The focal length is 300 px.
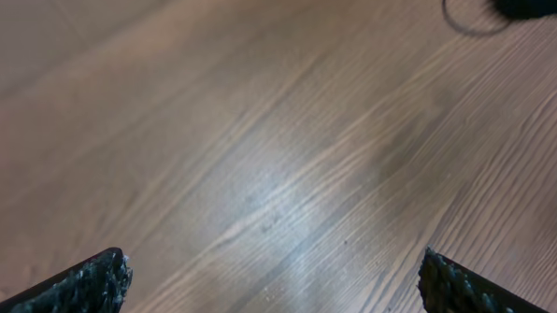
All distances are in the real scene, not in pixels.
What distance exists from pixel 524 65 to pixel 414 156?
26.0 cm

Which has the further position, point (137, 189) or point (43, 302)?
point (137, 189)

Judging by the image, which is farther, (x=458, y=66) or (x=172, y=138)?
(x=458, y=66)

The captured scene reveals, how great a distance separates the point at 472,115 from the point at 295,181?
286 mm

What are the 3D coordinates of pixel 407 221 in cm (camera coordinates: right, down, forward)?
(16.7, 8.5, 39.3)

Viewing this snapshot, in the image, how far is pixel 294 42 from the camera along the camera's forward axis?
1.617ft

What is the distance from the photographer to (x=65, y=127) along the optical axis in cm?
43.0

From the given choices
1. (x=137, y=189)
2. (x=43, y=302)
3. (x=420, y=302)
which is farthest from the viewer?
(x=137, y=189)

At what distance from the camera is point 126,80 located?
460 millimetres

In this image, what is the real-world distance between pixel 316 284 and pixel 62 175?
363mm

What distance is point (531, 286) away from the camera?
368 mm

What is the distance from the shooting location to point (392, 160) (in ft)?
1.387

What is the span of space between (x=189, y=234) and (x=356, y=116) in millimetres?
283

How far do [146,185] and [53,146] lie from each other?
0.488 ft

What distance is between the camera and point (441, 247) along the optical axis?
38.2 cm

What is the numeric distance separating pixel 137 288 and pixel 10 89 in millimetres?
360

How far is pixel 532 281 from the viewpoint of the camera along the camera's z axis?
37.0 cm

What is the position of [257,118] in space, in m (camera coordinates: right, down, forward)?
(-0.031, -0.056, 0.442)

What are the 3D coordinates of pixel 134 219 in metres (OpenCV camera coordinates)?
(-0.185, 0.080, 0.386)

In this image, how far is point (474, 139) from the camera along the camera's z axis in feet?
1.433

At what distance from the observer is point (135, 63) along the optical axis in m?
0.472

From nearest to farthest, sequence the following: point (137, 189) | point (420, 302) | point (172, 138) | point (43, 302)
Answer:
1. point (43, 302)
2. point (420, 302)
3. point (137, 189)
4. point (172, 138)

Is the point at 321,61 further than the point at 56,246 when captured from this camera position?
Yes
